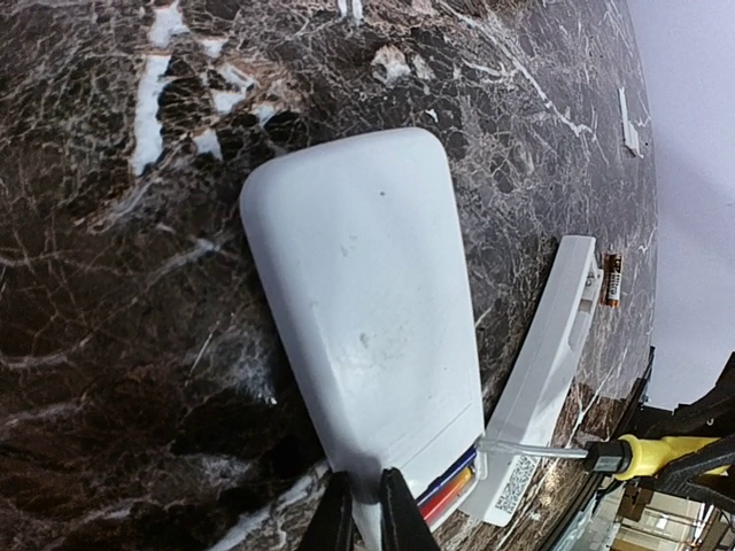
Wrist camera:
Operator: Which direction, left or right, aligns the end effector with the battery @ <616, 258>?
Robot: right
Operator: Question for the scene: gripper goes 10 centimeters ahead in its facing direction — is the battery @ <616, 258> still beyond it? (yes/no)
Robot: yes
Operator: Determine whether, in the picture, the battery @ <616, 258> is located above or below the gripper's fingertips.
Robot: above
